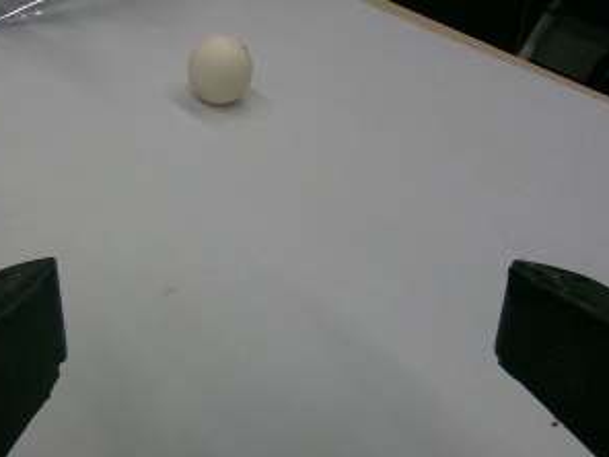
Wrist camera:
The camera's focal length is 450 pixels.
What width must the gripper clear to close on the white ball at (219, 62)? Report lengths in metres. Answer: 0.037
